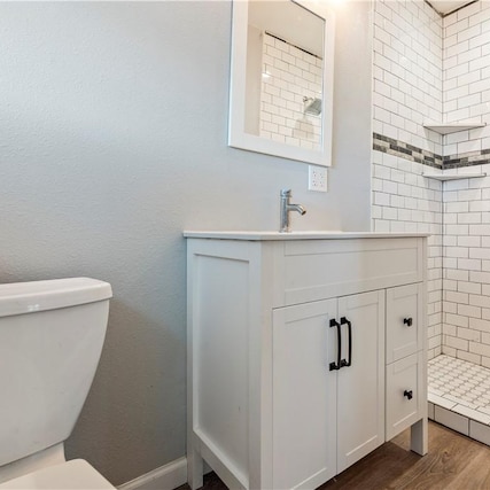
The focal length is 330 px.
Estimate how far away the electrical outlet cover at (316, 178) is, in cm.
168.3
